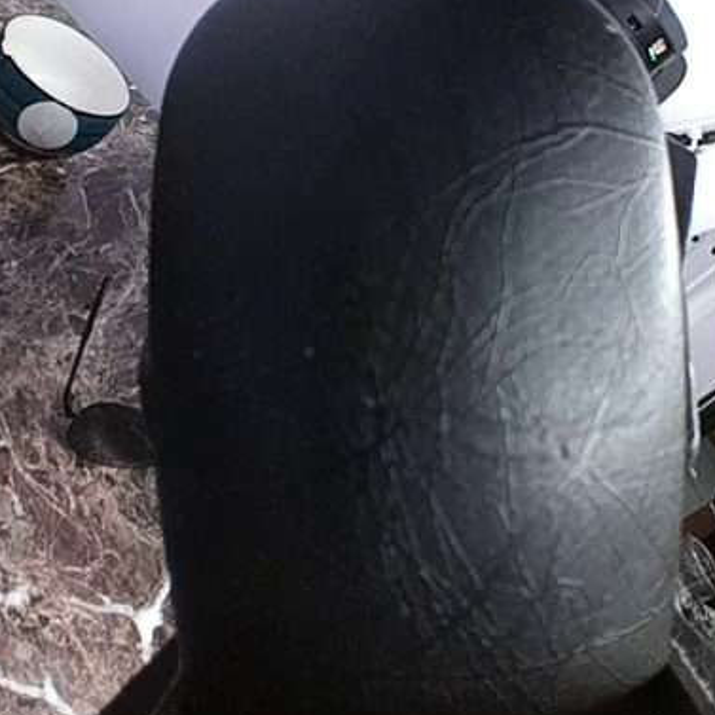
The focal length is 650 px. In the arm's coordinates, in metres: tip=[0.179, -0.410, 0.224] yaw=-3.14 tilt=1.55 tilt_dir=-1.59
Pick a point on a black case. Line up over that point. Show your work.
Black case: pixel (418, 363)
Spot straight below the gripper: below the image
Offset right in the image ≈ -0.044 m
Offset up in the image ≈ -0.010 m (as if seen from straight overhead; perspective puts the point's pixel above the landing spot)
Image right, in the arm's axes = (cos(yaw), sin(yaw)) = (cos(-3.14), sin(-3.14)) = (-1.000, -0.002)
Image up, in the arm's axes = (-sin(yaw), cos(yaw)) = (0.002, -1.000)
Move = offset right × image right + offset up × image up = -0.044 × (-1.000, -0.002) + (-0.010) × (0.002, -1.000) = (0.044, 0.010) m
New position = tip + move = (0.179, -0.410) + (0.044, 0.010) = (0.223, -0.400) m
Distance to move = √(0.044² + 0.010²) = 0.045 m
Lined up to begin with (within 0.02 m)? 0.045 ≥ 0.02, so no
